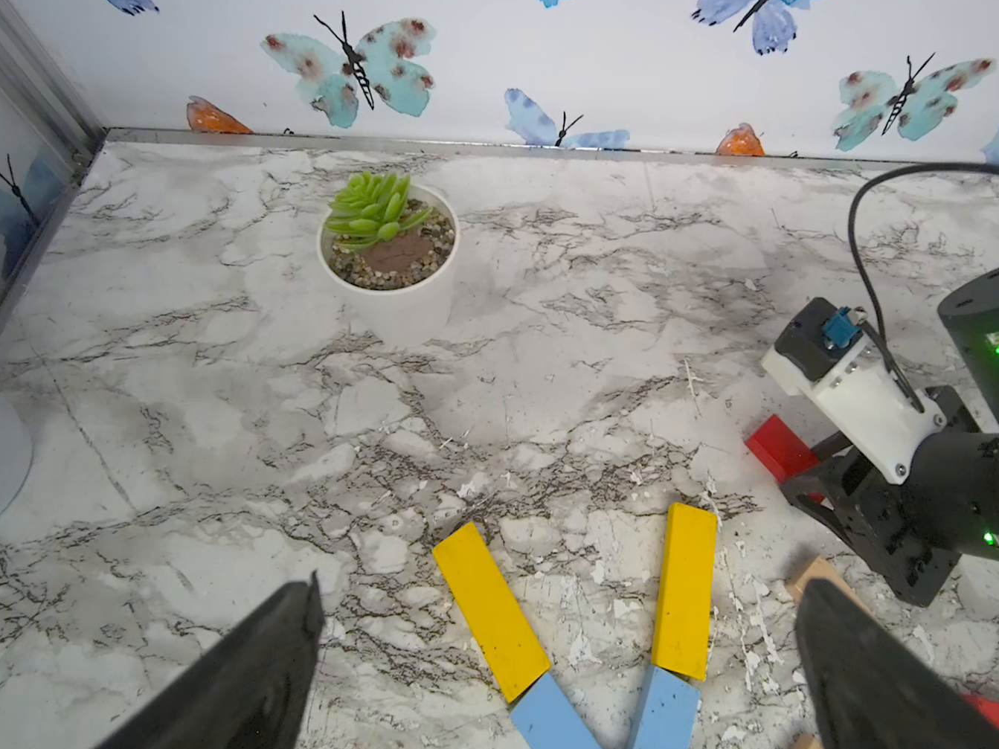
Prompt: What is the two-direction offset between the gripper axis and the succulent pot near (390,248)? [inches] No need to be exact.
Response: It's 4 inches to the left and 1 inch down.

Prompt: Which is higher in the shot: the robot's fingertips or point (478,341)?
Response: Point (478,341) is higher in the shot.

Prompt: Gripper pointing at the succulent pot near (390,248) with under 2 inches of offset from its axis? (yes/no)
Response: No

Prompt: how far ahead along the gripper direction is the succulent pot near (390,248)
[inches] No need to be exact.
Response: Something like 10 inches.

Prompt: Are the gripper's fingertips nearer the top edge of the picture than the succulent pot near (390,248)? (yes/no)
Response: No.

